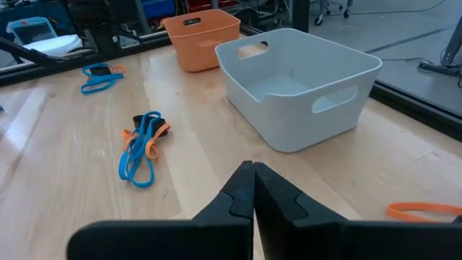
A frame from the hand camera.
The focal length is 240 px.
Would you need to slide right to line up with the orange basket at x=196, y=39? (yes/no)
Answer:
No.
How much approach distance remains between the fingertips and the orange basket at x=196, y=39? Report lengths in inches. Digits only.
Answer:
14.7
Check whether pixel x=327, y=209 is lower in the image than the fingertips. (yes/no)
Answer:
Yes.
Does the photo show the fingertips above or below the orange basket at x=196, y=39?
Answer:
Below.
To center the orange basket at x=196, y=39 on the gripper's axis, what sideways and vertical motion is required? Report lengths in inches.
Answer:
3.1 left, 2.5 up
